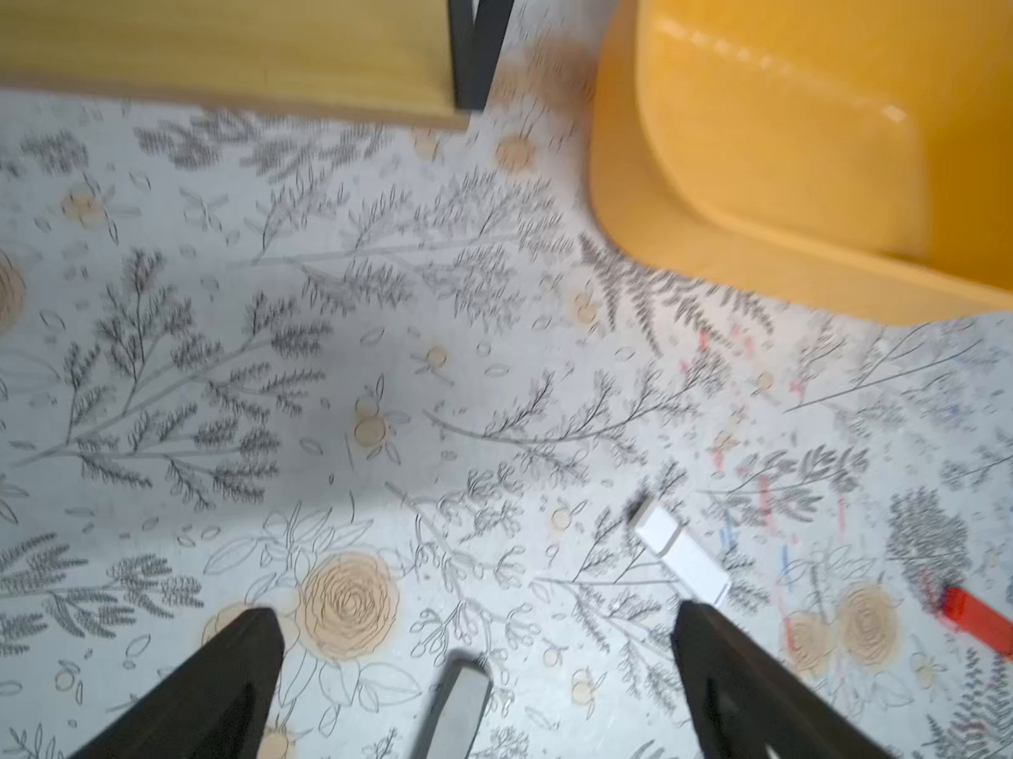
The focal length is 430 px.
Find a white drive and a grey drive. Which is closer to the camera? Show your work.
White drive: at (682, 551), depth ≈ 20.2 cm
Grey drive: at (460, 703), depth ≈ 16.9 cm
Depths: 16.9 < 20.2
Answer: grey drive
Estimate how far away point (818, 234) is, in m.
0.24
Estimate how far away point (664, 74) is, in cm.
23.0
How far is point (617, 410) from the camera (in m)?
0.20
